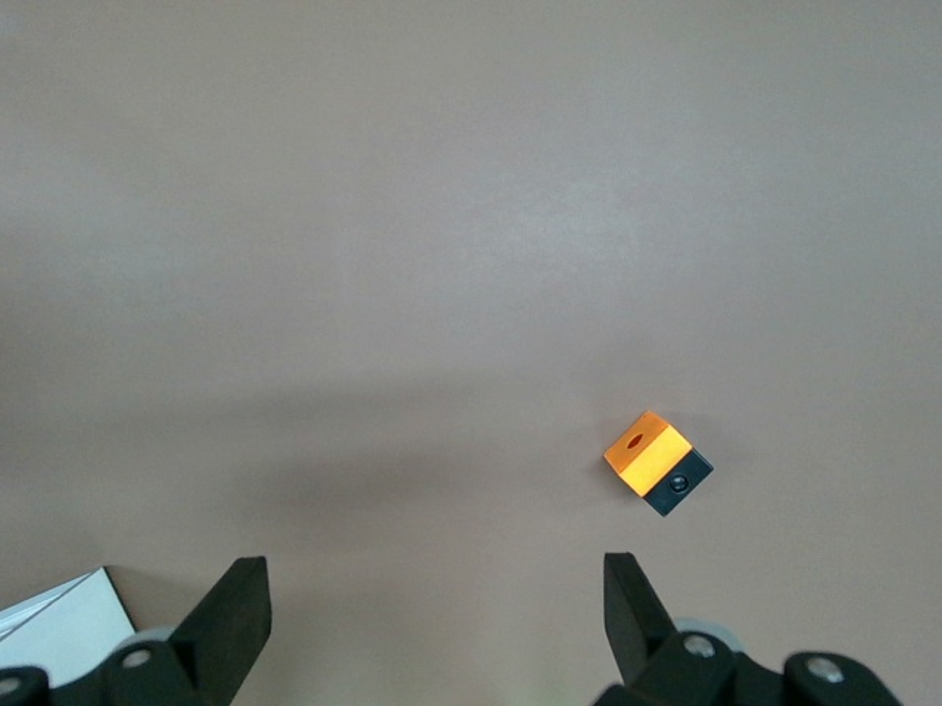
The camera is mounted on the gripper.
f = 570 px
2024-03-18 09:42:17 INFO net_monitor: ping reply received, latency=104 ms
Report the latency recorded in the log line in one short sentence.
The recorded latency is 104 ms.

The orange cube located at 658,462 is how far from the camera in mm?
Approximately 558 mm.

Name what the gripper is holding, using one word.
Nothing

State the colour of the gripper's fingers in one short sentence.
The gripper's fingers are black.

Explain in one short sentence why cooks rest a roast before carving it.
Resting lets the meat hold on to more of its juices when it is cut.

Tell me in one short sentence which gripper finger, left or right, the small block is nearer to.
The small block is nearer to the right gripper finger.

Identify whether the orange cube located at 658,462 is left or right of the gripper in the image.
My answer: right.

